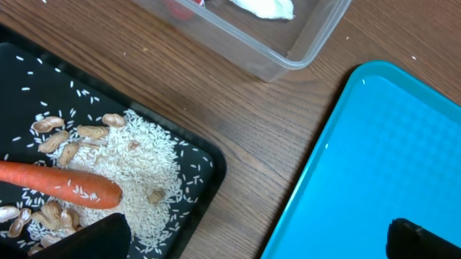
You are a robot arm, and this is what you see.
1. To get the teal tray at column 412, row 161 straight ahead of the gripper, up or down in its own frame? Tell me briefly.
Move the gripper down.
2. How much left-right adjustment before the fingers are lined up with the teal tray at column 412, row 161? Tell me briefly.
Maybe 19.8 cm to the right.
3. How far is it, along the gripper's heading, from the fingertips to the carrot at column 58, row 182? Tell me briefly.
13.3 cm more.
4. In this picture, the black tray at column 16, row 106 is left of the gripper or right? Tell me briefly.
I'd say left.
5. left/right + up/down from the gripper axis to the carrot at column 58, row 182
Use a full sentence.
It's 18.7 cm to the left and 8.0 cm down in the gripper's frame.
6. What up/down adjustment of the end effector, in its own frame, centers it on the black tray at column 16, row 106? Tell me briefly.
Go 2.1 cm down.
